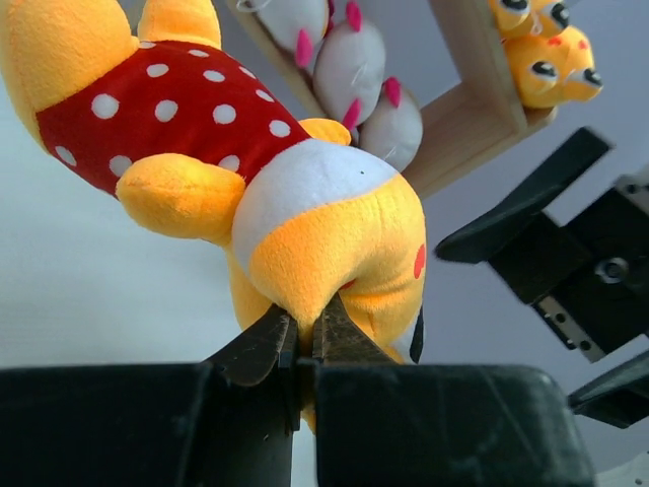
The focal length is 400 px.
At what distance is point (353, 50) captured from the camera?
0.43m

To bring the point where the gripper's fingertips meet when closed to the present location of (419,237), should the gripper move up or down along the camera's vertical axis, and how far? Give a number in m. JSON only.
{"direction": "up", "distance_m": 0.020}

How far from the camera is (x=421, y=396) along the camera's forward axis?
32mm

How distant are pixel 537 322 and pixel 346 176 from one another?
78.1cm

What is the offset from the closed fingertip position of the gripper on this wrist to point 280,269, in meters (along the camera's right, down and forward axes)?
(-0.007, -0.011, -0.036)

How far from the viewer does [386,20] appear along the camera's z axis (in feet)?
2.39

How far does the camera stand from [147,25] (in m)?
0.17

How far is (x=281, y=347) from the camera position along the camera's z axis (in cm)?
8.7

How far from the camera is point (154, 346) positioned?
1.169ft

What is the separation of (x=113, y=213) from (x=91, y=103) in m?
0.30

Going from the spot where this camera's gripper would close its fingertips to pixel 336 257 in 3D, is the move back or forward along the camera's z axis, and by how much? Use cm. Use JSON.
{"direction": "back", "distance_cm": 3.2}

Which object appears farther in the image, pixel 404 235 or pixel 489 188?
pixel 489 188

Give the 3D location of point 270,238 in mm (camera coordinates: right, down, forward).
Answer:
(-17, -3, 116)

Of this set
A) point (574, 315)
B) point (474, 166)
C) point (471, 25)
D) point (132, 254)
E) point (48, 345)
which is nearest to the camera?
point (574, 315)

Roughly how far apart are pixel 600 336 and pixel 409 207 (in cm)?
17.7

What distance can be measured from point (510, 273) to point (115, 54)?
0.24 metres

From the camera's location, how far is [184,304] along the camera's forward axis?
0.42m

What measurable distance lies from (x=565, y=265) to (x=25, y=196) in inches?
15.87

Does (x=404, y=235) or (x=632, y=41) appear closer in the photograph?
(x=404, y=235)

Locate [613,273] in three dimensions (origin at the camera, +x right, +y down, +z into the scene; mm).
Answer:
(168, 14, 230)

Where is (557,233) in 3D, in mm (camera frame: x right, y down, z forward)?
(143, -10, 246)

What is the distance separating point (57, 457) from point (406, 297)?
0.12m

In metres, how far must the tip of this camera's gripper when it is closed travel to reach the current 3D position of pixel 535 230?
0.18

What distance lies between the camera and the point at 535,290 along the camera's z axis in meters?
0.25

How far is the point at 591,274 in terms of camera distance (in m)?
0.24

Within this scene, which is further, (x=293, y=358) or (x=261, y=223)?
(x=261, y=223)

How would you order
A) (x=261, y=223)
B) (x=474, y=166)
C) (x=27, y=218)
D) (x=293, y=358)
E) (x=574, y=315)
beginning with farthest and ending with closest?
1. (x=474, y=166)
2. (x=27, y=218)
3. (x=574, y=315)
4. (x=261, y=223)
5. (x=293, y=358)
